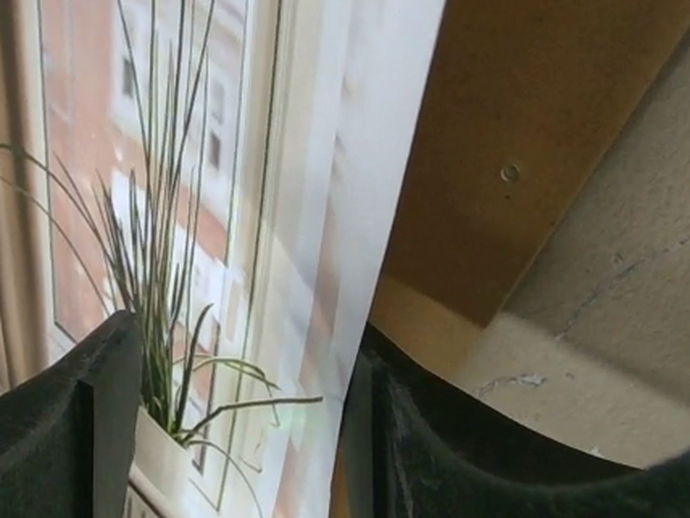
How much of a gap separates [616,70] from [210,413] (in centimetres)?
17.5

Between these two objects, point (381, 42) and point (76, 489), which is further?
point (381, 42)

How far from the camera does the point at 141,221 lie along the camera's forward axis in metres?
0.220

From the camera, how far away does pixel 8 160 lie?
266 millimetres

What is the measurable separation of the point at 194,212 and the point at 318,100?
0.063 metres

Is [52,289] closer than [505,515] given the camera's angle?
No

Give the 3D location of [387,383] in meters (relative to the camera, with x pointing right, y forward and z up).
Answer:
(0.006, 0.102, -0.018)

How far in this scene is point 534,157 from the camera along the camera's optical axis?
0.438 ft

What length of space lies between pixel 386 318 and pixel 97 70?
113 millimetres

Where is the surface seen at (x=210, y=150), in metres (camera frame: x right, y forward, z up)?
(-0.036, 0.184, 0.029)

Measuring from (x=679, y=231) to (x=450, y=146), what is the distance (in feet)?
0.141

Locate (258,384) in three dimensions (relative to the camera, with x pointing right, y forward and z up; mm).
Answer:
(-27, 213, -38)

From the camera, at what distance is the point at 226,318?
0.687ft

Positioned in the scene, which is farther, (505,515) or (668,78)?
(668,78)

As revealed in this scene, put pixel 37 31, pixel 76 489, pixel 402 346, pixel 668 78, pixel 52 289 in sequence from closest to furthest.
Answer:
pixel 76 489
pixel 668 78
pixel 402 346
pixel 37 31
pixel 52 289

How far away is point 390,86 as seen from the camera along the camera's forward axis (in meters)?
0.139

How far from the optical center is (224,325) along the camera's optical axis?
212 millimetres

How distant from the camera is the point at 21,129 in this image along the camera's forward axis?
24.9 centimetres

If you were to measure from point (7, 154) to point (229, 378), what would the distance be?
0.441 feet

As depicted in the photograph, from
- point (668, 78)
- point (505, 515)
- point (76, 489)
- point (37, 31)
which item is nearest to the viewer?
point (505, 515)

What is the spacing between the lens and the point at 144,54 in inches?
7.27

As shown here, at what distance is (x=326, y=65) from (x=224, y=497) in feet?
0.590

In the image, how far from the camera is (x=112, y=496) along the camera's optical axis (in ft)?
0.363
